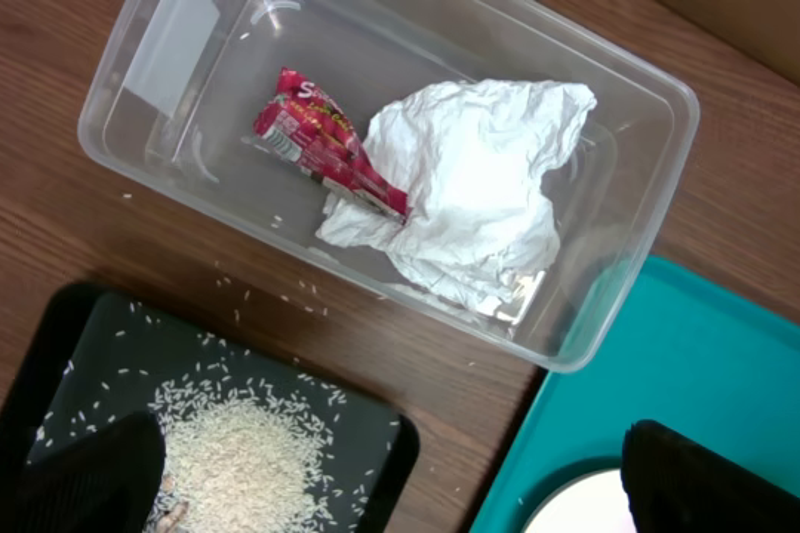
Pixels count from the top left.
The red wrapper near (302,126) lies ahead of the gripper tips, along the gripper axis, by 11.2 in.
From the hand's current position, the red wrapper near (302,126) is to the left.
